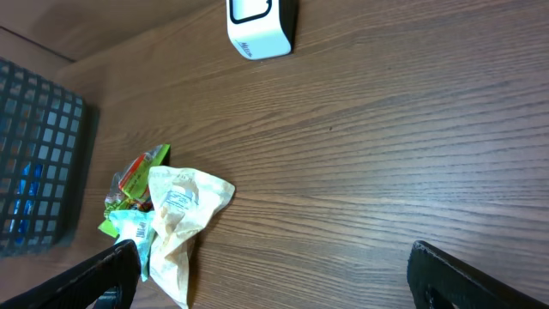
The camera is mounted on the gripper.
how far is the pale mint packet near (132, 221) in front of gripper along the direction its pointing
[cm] It's 27.1 cm.
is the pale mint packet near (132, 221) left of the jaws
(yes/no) yes
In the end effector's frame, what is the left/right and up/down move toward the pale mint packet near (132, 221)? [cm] You'd move 21.7 cm left and 20.2 cm down.
